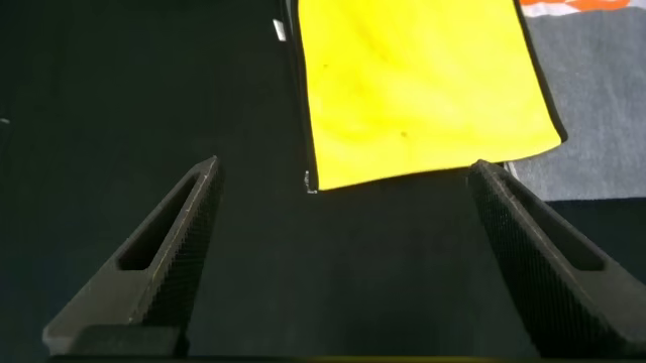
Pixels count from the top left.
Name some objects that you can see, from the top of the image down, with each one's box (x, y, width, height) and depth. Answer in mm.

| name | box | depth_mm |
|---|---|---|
| yellow cloth | [298, 0, 263, 190] | 391 |
| gray towel | [507, 7, 139, 194] | 425 |

